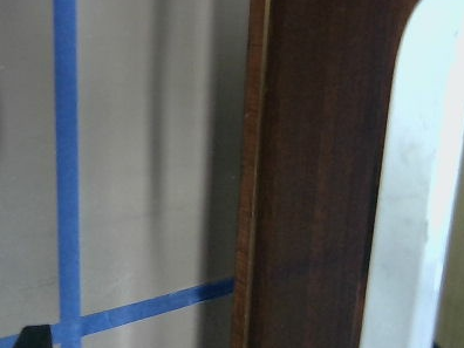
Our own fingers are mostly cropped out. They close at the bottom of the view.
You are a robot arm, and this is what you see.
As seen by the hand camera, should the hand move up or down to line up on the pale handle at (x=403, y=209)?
up
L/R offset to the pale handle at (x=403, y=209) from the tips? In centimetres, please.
3.8 right
